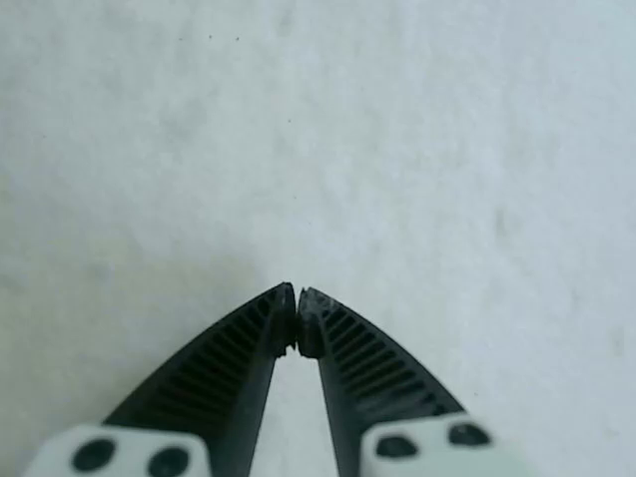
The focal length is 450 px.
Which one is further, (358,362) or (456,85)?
(456,85)

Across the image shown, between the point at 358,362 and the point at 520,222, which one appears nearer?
the point at 358,362

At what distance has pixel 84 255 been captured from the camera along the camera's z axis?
0.151 m

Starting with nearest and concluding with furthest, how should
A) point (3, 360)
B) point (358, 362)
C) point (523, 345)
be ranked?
point (358, 362)
point (3, 360)
point (523, 345)

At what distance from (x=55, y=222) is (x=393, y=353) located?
118 mm

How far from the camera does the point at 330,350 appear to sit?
0.107 m

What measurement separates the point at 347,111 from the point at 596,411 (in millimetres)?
169

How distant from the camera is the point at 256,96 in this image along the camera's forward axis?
0.174 m

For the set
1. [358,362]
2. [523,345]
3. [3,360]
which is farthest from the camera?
[523,345]

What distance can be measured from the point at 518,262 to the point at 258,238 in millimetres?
109

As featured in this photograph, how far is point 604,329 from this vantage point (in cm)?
19.4

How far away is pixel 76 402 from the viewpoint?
147 mm

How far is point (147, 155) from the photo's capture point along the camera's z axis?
16.0 centimetres

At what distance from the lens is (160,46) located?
0.547 ft

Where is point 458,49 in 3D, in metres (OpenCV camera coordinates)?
(0.060, -0.081, 0.193)

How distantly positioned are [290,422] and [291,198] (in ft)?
0.271

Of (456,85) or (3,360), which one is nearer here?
(3,360)

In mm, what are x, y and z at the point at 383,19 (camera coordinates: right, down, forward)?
(27, -91, 187)

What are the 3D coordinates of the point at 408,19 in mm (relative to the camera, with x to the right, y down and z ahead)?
(38, -92, 190)

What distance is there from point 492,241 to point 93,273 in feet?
0.500

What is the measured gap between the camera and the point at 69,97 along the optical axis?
0.158 meters

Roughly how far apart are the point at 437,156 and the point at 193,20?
110 mm

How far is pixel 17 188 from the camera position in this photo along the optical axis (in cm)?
15.0
